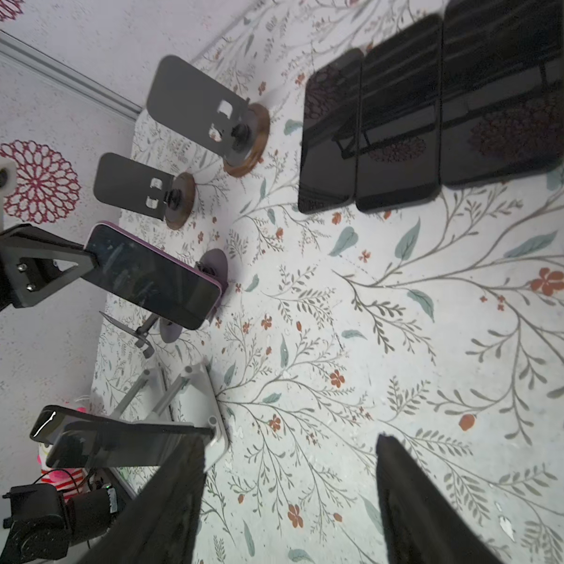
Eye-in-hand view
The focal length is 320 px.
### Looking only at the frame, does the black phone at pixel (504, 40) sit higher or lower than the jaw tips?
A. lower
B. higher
B.

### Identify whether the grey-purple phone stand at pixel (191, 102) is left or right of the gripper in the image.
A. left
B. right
A.

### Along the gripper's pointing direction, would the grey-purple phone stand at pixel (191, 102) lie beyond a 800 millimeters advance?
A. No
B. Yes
A.

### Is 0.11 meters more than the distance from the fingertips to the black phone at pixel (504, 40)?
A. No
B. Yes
A.

